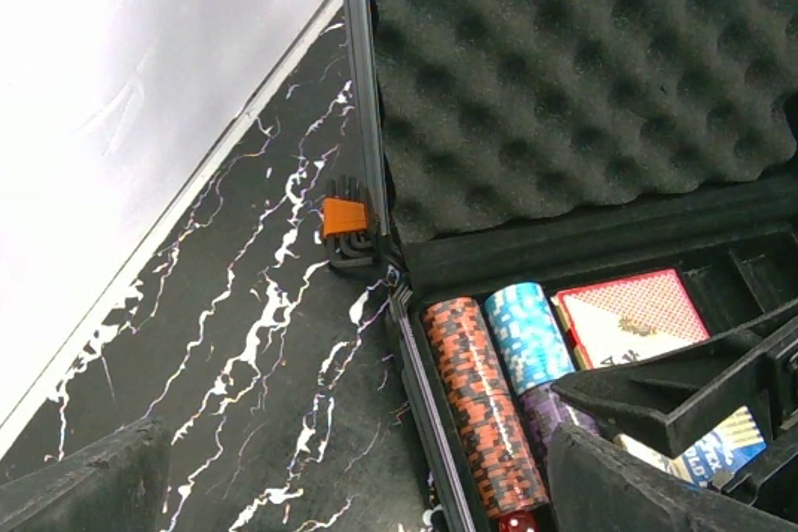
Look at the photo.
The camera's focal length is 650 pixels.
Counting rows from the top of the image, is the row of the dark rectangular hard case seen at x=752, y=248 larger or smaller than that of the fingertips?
Smaller.
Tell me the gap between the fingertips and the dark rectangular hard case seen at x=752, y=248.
Roughly 42.9 cm.
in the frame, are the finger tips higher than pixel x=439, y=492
Yes.
